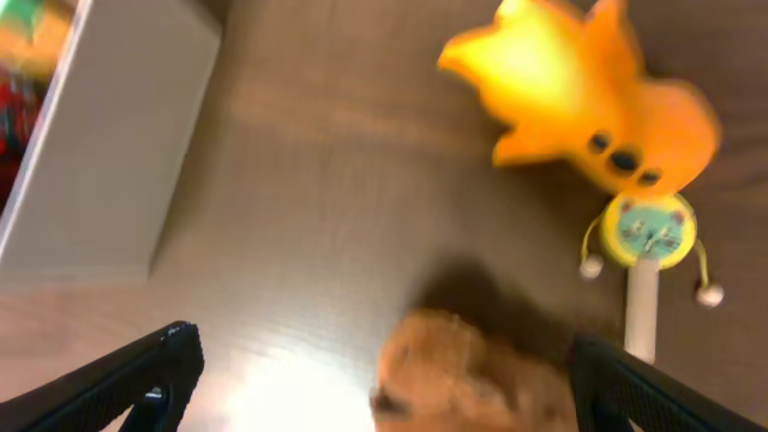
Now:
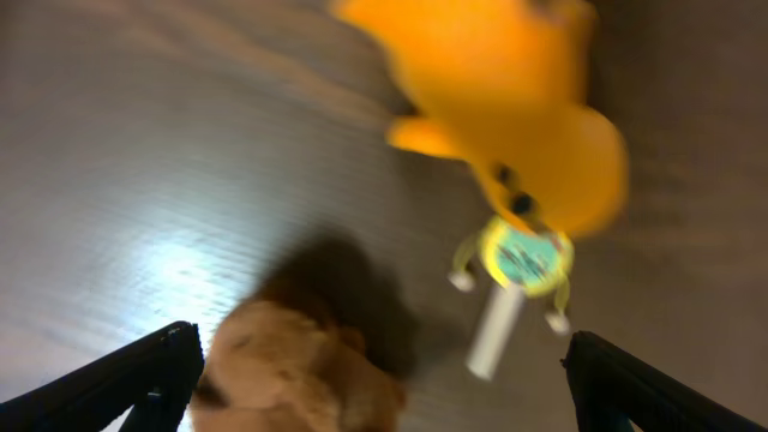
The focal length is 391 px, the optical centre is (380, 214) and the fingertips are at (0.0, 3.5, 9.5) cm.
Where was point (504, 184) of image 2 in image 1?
[605, 151]
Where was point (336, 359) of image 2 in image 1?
[492, 358]
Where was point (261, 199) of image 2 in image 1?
[394, 240]
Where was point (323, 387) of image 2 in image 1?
[486, 382]
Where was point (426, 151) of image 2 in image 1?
[526, 158]
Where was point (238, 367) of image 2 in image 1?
[406, 377]
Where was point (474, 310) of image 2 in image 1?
[614, 297]
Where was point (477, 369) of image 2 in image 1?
[636, 351]
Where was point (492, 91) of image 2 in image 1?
[569, 81]
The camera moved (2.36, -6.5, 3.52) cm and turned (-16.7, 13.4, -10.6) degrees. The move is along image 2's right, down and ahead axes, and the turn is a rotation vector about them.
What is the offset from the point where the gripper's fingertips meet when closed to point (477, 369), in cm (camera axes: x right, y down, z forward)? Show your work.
In image 1: (636, 351)
Lens distortion: small
With the camera's turn undone = (636, 351) rotated by (16.7, -13.4, 10.6) degrees = (495, 254)
Parallax in y = 254 - 369 = -115 px
Pixels from centre = 254 - 214 = 40 px
Depth = (focal length · move down - pixels from centre · move ahead) / parallax = (391 · (-6.5) - 40 · 3.52) / (-115) = (-2541.5 - 140.8) / (-115) = -2682.3 / (-115) = 23.3 cm
Right of the camera = (x - centre x) · depth / focal length = (477 - 380) · 23.3 / 391 = 5.8 cm
Down from the camera = (y - centre y) · depth / focal length = (369 - 214) · 23.3 / 391 = 9.2 cm
Offset = (right, down, depth) - fingertips = (5.8, 9.2, 23.3) - (0.0, 3.5, 9.5) = (5.8, 5.7, 13.8) cm
Between the fingers? no
